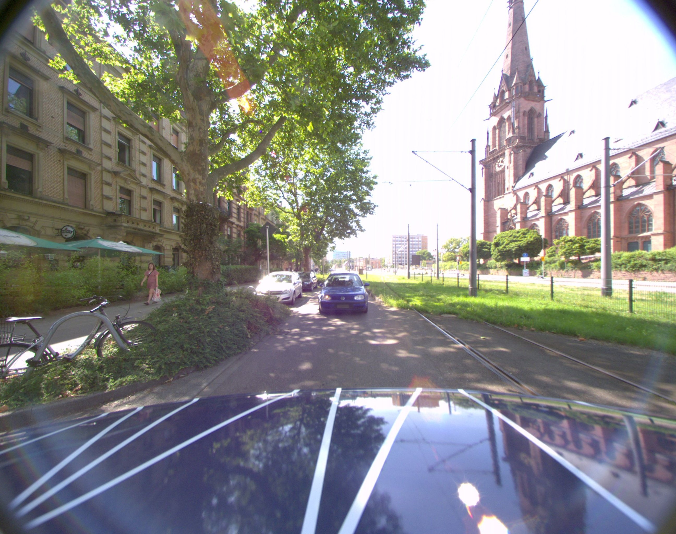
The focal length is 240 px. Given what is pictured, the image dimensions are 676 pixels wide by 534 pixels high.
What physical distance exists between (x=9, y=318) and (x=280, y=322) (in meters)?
7.61

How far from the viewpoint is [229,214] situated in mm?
33212

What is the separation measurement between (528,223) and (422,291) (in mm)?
51472

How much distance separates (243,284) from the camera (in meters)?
22.7

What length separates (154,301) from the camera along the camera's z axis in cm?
1008

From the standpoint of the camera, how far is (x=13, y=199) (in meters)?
11.0

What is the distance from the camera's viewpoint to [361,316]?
27.6 feet

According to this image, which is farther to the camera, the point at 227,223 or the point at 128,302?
the point at 227,223

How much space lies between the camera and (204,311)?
17.0ft

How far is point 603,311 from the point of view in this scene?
8116 mm

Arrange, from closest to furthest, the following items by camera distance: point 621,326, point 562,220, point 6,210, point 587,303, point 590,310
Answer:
point 621,326
point 590,310
point 587,303
point 6,210
point 562,220

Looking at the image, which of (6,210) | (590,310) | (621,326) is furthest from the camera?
(6,210)

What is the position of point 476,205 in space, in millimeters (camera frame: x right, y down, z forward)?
(6382, -2959, 11039)

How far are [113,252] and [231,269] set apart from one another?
8.82 meters

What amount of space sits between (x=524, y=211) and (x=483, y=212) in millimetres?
16321

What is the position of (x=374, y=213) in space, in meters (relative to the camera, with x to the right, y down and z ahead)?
(3.46, -5.50, 23.33)

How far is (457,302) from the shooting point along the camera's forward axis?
32.1 ft

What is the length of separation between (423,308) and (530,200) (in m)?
64.5

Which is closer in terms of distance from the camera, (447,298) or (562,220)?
(447,298)

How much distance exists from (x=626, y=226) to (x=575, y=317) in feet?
157

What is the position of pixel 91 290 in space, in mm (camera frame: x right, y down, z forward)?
(-9451, 797, 9066)

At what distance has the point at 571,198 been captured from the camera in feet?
139

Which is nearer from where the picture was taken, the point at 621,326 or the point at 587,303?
the point at 621,326
